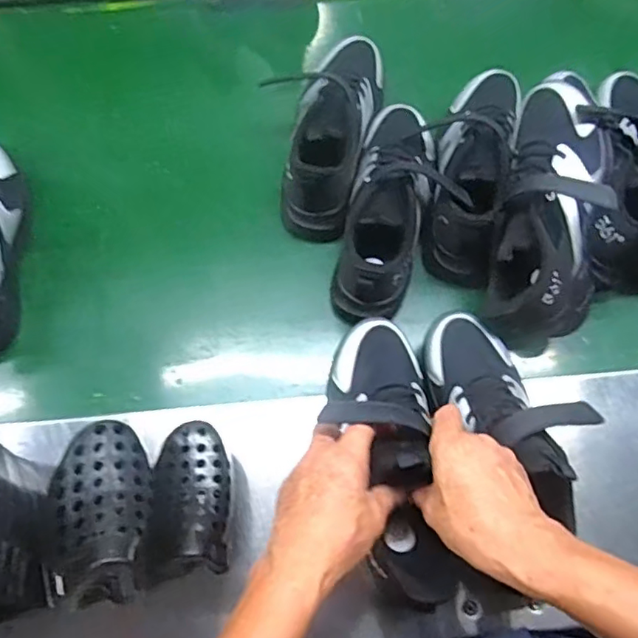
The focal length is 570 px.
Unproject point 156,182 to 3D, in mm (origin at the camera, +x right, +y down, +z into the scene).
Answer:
(-195, -165, 685)

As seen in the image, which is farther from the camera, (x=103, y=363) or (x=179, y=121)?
(x=179, y=121)

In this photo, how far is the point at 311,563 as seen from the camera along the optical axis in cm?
36.8

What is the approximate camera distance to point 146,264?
0.66 meters

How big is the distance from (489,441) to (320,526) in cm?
14.4

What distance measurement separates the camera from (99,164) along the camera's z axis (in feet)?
2.27

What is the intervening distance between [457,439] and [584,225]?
0.917 feet

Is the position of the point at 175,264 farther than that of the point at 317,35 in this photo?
No

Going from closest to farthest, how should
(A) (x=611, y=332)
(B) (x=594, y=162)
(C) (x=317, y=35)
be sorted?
(B) (x=594, y=162), (A) (x=611, y=332), (C) (x=317, y=35)

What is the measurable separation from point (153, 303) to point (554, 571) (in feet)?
1.56

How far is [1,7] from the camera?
77.1cm

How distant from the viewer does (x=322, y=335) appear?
640mm

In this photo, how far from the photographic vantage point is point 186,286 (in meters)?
0.65

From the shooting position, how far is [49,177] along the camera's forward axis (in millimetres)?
686

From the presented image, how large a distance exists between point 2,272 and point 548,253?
22.41 inches

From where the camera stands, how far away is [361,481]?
0.42m

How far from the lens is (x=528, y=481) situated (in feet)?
1.39

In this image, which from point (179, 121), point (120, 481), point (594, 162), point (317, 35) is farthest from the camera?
point (317, 35)

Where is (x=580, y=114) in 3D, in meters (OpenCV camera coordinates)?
(0.263, -0.206, 0.572)

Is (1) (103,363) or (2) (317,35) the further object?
(2) (317,35)

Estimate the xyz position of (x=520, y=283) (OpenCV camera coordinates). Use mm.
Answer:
(199, -35, 562)

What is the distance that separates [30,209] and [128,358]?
0.720ft

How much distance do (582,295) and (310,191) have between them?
0.30 meters
